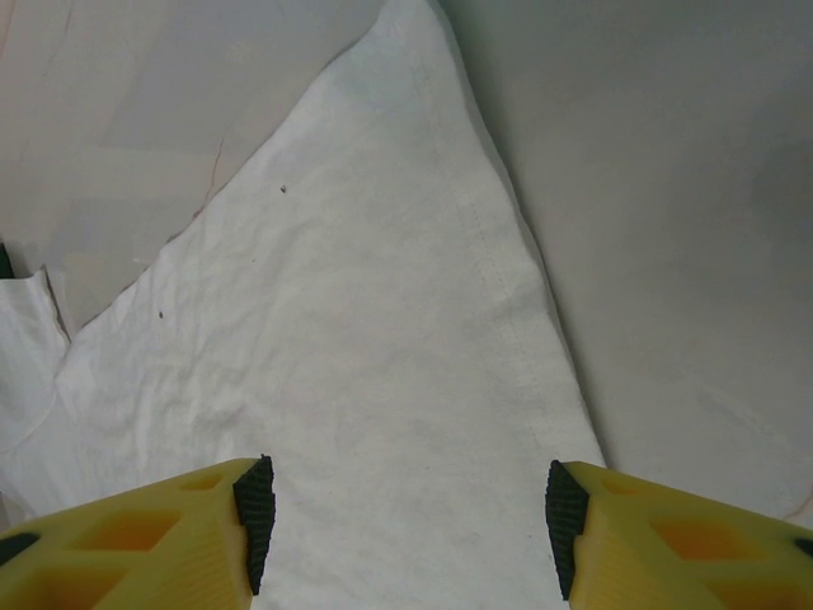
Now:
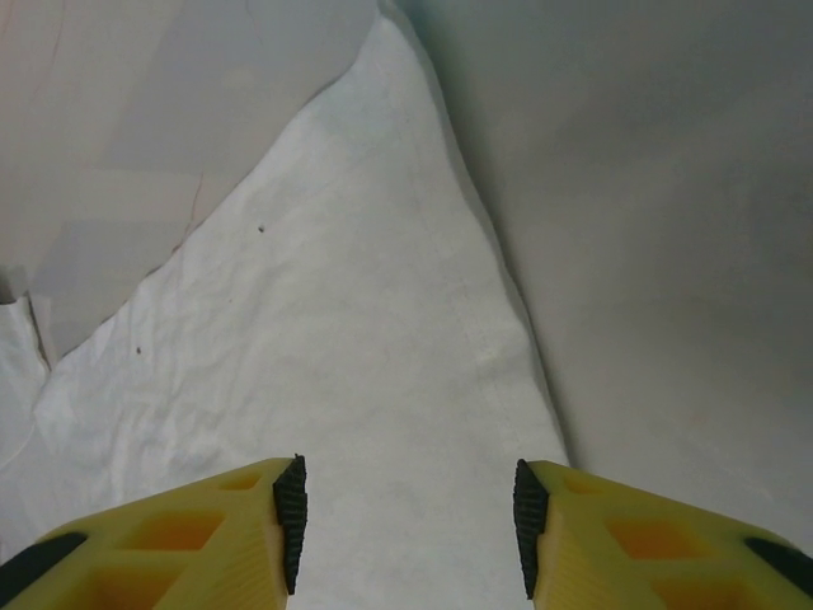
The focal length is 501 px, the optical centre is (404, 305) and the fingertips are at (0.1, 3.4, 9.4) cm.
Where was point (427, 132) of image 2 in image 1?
[446, 87]
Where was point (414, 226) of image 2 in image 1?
[433, 178]
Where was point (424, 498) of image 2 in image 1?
[444, 433]
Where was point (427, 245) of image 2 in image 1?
[445, 195]
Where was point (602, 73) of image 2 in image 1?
[612, 27]
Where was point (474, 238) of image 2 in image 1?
[491, 185]
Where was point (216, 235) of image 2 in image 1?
[238, 198]
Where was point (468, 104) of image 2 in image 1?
[485, 60]
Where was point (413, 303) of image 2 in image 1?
[432, 250]
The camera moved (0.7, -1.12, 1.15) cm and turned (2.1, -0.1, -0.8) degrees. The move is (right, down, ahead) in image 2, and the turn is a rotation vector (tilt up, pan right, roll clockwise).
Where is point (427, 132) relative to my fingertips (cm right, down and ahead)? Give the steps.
In image 1: (446, 87)
Lens distortion: small
Without the rotation = (446, 87) rotated by (-2.1, 0.1, 0.8) degrees = (449, 109)
Parallax in y = 109 - 132 = -23 px
Pixels from centre = 109 - 305 = -196 px
Depth = (focal length · move down - pixels from centre · move ahead) / parallax = (501 · (-1.12) - (-196) · 1.15) / (-23) = (-561.12 - (-225.4)) / (-23) = -335.72 / (-23) = 14.6 cm
Right of the camera = (x - centre x) · depth / focal length = (427 - 404) · 14.6 / 501 = 0.7 cm
Down from the camera = (y - centre y) · depth / focal length = (132 - 305) · 14.6 / 501 = -5.0 cm
Offset = (right, down, depth) - fingertips = (0.7, -5.0, 14.6) - (0.1, 3.4, 9.4) = (0.6, -8.4, 5.2) cm
Would closing now pinch that exact spot? no
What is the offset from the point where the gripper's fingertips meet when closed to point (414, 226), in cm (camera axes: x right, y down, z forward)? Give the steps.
In image 1: (433, 178)
Lens distortion: small
Without the rotation = (433, 178) rotated by (-2.1, 0.1, 0.8) degrees = (435, 198)
Parallax in y = 198 - 226 = -28 px
Pixels from centre = 198 - 305 = -107 px
Depth = (focal length · move down - pixels from centre · move ahead) / parallax = (501 · (-1.12) - (-107) · 1.15) / (-28) = (-561.12 - (-123.05)) / (-28) = -438.07 / (-28) = 15.6 cm
Right of the camera = (x - centre x) · depth / focal length = (414 - 404) · 15.6 / 501 = 0.3 cm
Down from the camera = (y - centre y) · depth / focal length = (226 - 305) · 15.6 / 501 = -2.5 cm
Offset = (right, down, depth) - fingertips = (0.3, -2.5, 15.6) - (0.1, 3.4, 9.4) = (0.2, -5.9, 6.2) cm
Would closing now pinch that exact spot? no
